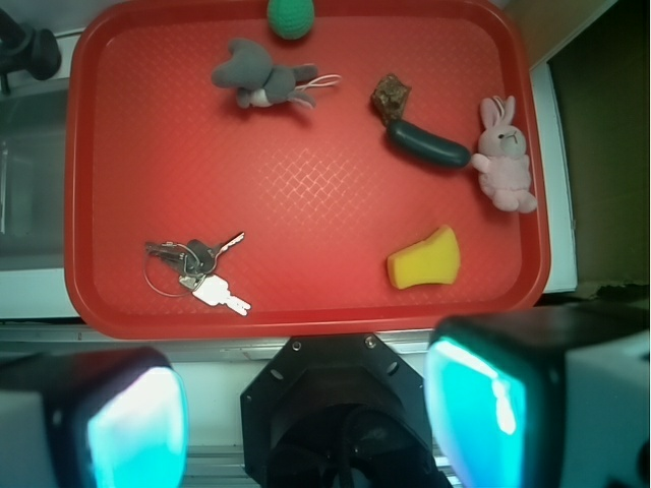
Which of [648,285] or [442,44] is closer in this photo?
[648,285]

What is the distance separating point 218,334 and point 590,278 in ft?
1.110

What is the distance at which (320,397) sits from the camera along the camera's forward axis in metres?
0.214

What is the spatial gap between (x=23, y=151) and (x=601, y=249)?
53.2 centimetres

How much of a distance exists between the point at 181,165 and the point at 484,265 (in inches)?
11.00

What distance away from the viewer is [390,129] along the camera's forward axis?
0.282 meters

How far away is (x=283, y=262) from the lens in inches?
11.27

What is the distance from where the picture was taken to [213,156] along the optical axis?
0.289 metres

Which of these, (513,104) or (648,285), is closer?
(648,285)

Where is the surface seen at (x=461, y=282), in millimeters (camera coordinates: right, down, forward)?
(133, 29, 290)

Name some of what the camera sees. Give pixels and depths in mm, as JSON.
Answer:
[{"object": "pink bunny", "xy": [504, 159], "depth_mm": 269}]

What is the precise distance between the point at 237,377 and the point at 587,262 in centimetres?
33.5

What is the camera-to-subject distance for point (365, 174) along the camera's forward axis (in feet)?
0.961

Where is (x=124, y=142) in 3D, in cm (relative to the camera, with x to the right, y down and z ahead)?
(-16.3, -9.3, 28.8)

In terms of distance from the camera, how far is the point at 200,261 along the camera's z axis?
281mm

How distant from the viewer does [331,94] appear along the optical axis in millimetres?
296

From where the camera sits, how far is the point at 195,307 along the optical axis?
0.924 feet

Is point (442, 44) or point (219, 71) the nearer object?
point (219, 71)
